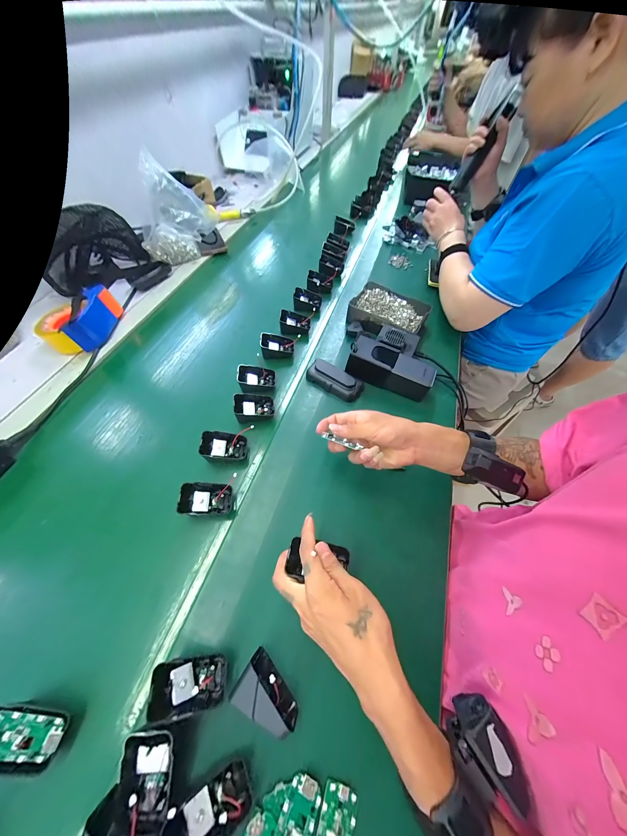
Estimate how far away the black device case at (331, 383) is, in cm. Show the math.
Opposite edges: (309, 367), (359, 395)
True span ~ 11.0 cm
Span in pixels = sqrt((359 - 309)**2 + (395 - 367)**2) = 57 px
Focal length ~ 270 px
Distance from the camera = focal length * true span / span in pixels = 270 * 11.0 / 57 = 52.1 cm
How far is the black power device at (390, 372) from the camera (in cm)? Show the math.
Opposite edges: (349, 353), (431, 388)
True span ~ 16.7 cm
Span in pixels = sqrt((431 - 349)**2 + (388 - 353)**2) = 89 px
Distance from the camera = focal length * true span / span in pixels = 270 * 16.7 / 89 = 50.7 cm
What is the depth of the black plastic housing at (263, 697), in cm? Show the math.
Opposite edges: (236, 682), (295, 726)
True span ~ 7.5 cm
Span in pixels = sqrt((295 - 236)**2 + (726 - 682)**2) = 74 px
Distance from the camera = focal length * true span / span in pixels = 270 * 7.5 / 74 = 27.4 cm
